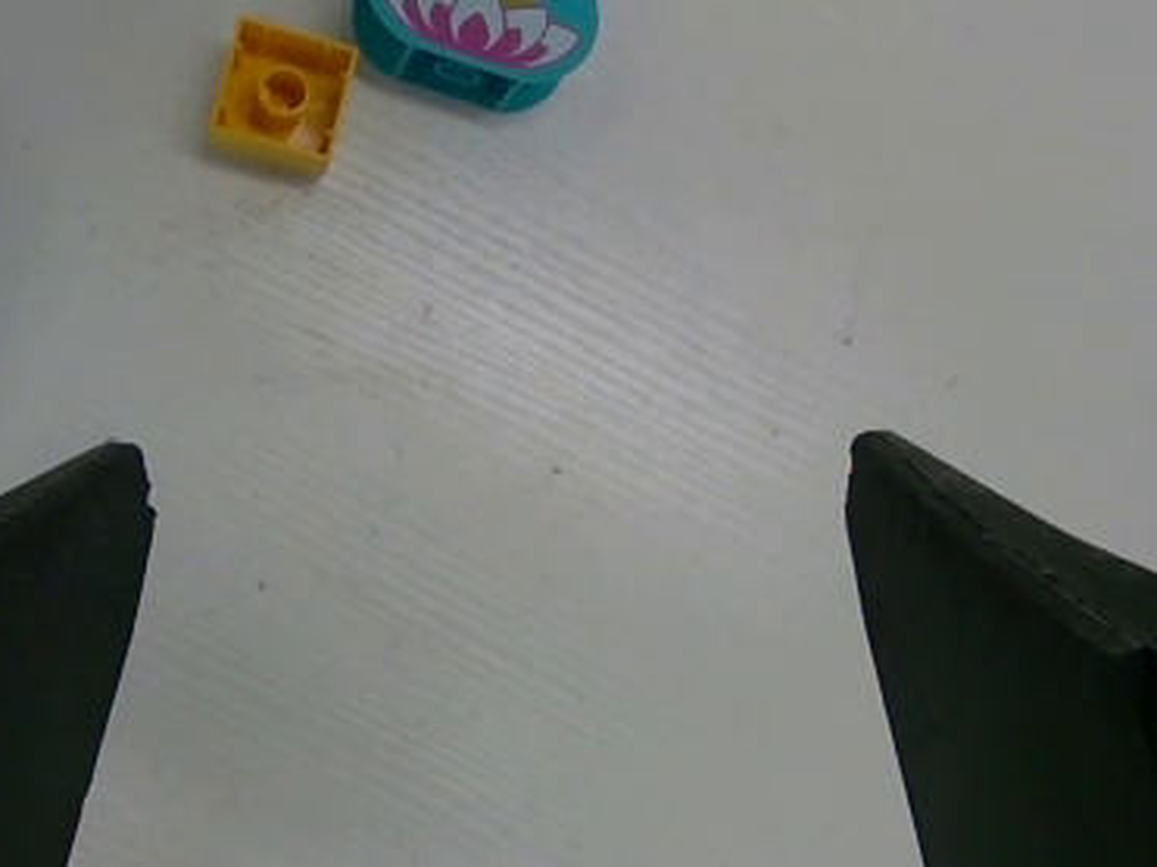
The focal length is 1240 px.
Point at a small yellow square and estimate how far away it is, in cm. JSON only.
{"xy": [288, 82], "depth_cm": 31.9}
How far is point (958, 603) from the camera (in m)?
0.110
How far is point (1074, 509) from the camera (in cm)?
38.9
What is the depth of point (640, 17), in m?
0.367
